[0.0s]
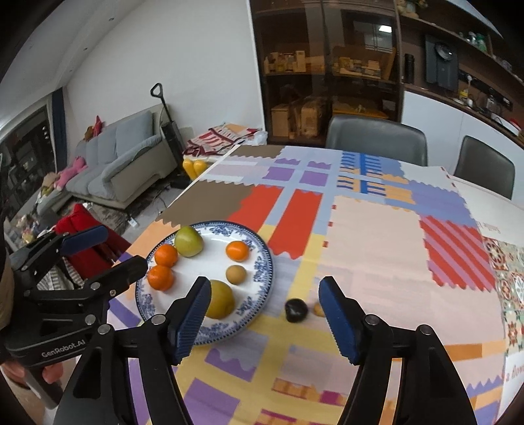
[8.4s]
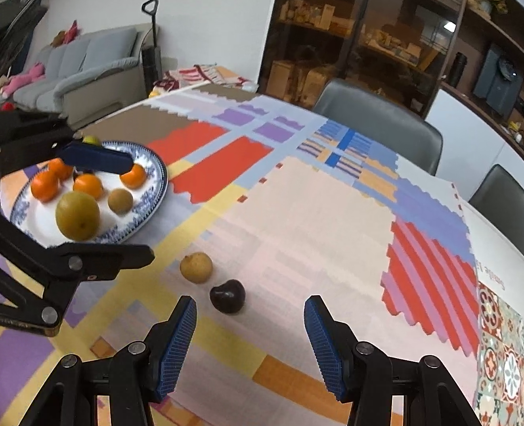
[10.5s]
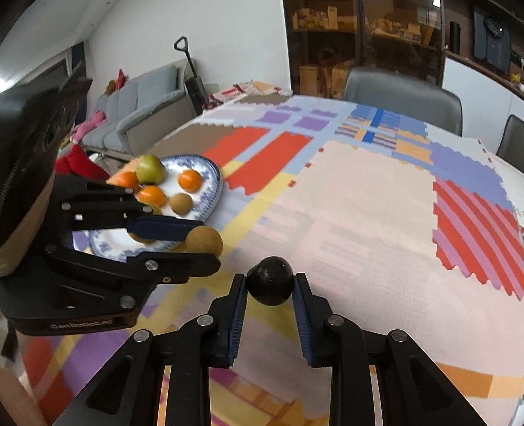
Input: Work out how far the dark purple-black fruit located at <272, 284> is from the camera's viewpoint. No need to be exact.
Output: about 104 millimetres
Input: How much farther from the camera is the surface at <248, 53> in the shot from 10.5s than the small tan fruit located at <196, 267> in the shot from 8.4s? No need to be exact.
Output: 1200 millimetres
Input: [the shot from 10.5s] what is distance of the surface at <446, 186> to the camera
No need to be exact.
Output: about 236 millimetres
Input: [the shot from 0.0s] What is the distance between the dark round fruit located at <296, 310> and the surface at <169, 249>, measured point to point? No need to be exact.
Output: about 205 millimetres
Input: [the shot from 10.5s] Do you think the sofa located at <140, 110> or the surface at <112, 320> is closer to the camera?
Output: the surface at <112, 320>
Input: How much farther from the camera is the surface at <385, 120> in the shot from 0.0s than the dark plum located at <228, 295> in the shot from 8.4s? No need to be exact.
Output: 362 millimetres
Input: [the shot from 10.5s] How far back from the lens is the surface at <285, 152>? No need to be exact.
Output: about 328 millimetres
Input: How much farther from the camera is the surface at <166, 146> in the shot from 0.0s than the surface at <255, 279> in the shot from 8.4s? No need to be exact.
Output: 1586 millimetres
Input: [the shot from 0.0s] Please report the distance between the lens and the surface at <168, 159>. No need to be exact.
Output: about 1900 millimetres
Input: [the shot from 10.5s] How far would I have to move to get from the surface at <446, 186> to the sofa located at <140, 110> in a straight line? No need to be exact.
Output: about 1984 millimetres
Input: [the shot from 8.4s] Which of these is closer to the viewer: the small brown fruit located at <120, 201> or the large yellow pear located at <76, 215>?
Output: the large yellow pear
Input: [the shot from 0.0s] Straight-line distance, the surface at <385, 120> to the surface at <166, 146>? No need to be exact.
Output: about 1972 millimetres
